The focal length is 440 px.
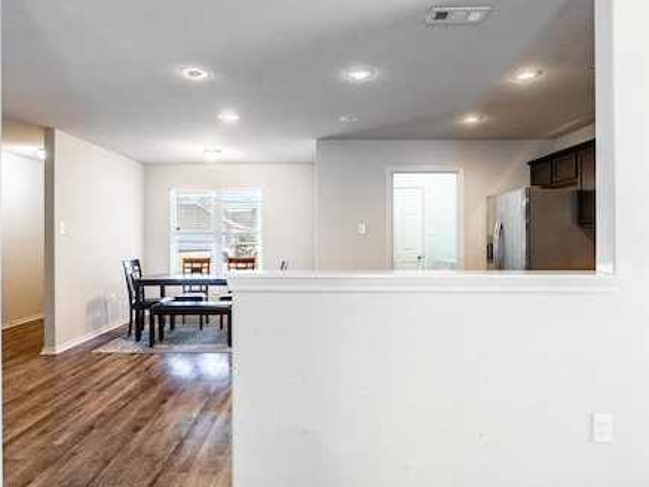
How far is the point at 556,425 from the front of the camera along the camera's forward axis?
1.76 meters

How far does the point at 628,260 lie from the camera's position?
1.78 metres

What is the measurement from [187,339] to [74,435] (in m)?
2.51

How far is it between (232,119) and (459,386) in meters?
3.28

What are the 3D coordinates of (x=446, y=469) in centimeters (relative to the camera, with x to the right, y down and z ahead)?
(49, 90, 176)

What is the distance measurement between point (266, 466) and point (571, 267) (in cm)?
339

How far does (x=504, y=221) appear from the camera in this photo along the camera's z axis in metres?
4.42

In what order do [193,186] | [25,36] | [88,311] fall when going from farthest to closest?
[193,186]
[88,311]
[25,36]

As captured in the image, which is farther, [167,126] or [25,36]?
[167,126]

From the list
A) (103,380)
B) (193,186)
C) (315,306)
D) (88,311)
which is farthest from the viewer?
(193,186)

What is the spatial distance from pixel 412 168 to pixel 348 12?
10.5 ft

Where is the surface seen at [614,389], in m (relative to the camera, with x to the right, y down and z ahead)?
(1.15, 0.58, 1.76)

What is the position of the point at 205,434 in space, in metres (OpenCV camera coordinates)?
(-0.73, 1.18, 2.72)

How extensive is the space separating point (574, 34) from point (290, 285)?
2.12 m

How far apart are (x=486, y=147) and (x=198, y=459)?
4.44 metres

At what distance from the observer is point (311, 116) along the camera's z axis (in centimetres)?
409

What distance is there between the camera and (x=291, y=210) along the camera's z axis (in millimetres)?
6919

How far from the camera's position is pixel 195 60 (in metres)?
2.71

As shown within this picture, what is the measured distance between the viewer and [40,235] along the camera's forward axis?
6.66m

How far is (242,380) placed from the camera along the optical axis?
176 centimetres

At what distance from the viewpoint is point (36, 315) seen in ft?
21.9

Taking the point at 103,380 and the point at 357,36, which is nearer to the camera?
the point at 357,36

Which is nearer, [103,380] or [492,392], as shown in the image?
[492,392]
